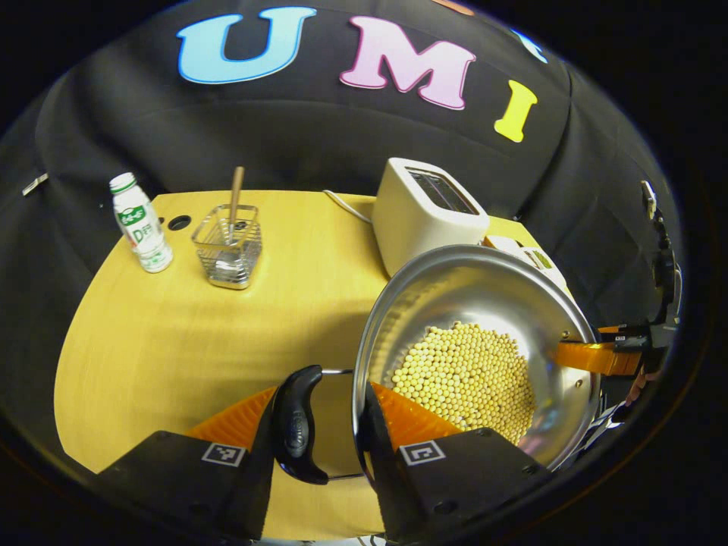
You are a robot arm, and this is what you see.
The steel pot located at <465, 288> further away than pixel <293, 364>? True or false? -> false
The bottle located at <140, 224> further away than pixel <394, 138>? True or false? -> false
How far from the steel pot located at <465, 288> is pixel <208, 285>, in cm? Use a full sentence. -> In the real scene, pixel <208, 285> and the steel pot located at <465, 288> are separated by 35 cm, point to point.
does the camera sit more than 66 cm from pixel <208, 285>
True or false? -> false
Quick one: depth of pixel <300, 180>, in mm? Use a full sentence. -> Pixel <300, 180> is at a depth of 634 mm.
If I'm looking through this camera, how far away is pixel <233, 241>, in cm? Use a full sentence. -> Pixel <233, 241> lies at roughly 32 cm from the camera.
